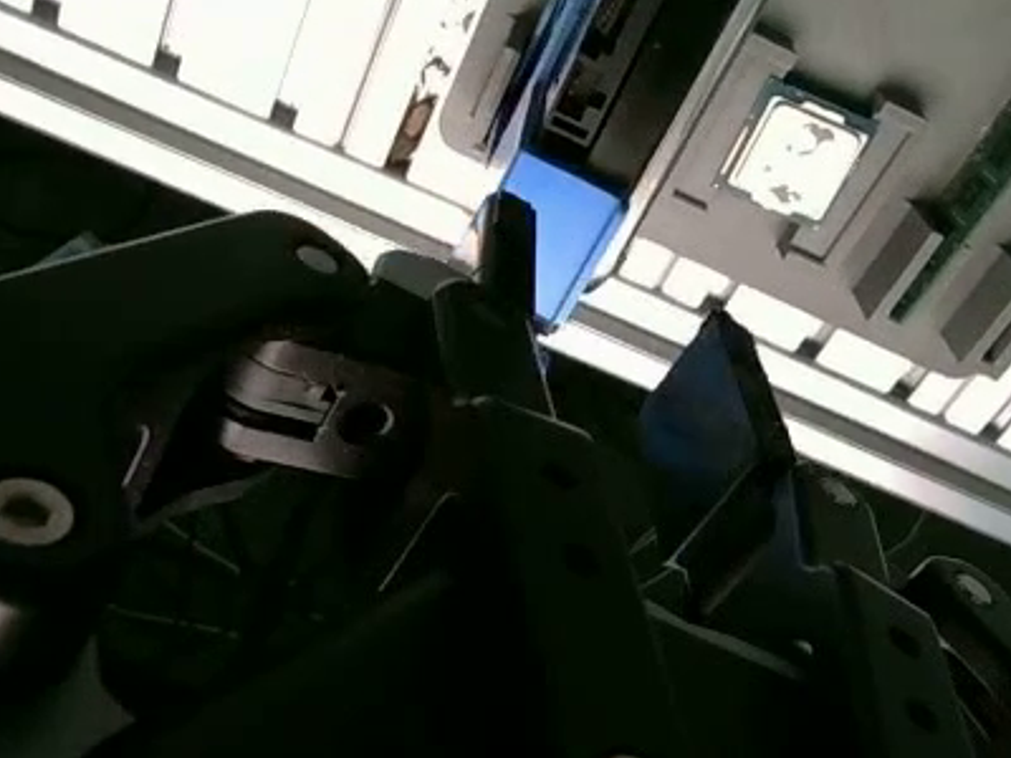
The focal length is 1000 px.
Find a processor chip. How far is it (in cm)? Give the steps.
Pixel: (792, 165)
Opposite edges: (766, 208), (826, 106)
Size in pixels = sqrt((826 - 766)^2 + (208 - 106)^2) = 118 px
Actual size: about 3.5 cm
Depth = focal length * actual size / size in pixels = 1000 * 3.5 / 118 = 29.7 cm
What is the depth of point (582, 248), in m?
0.172
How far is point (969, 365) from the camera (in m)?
0.325
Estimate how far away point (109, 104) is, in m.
0.328
